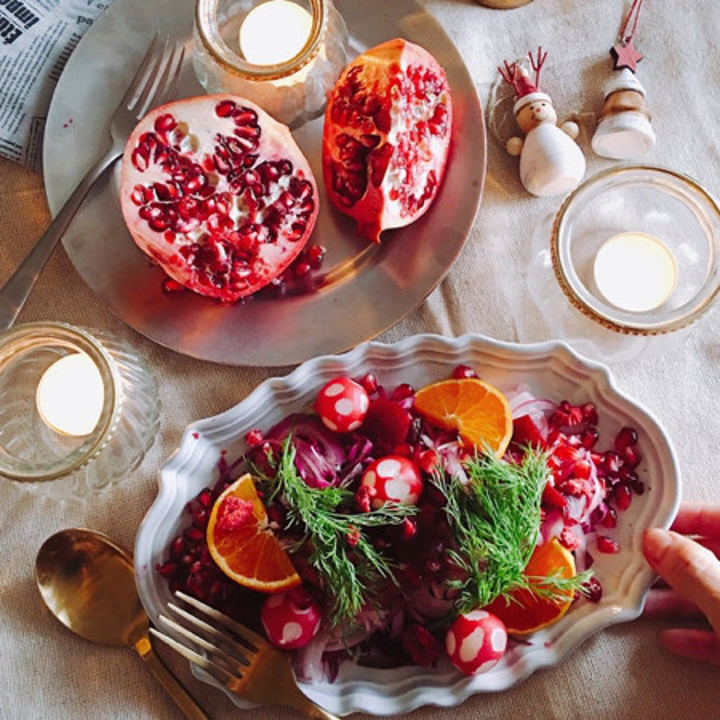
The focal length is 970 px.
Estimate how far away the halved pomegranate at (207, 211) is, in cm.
45.7
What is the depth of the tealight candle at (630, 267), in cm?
48.1
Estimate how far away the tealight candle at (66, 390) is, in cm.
46.9
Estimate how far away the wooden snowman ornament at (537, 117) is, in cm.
49.2
